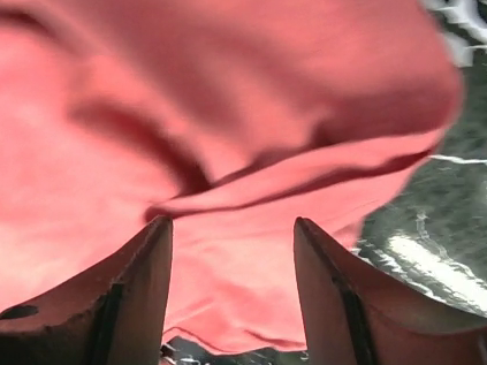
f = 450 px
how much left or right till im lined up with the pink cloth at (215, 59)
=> left: 0.6cm
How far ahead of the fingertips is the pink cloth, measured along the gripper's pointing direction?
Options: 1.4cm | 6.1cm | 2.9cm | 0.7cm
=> 6.1cm
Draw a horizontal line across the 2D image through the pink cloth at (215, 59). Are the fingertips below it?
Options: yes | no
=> yes
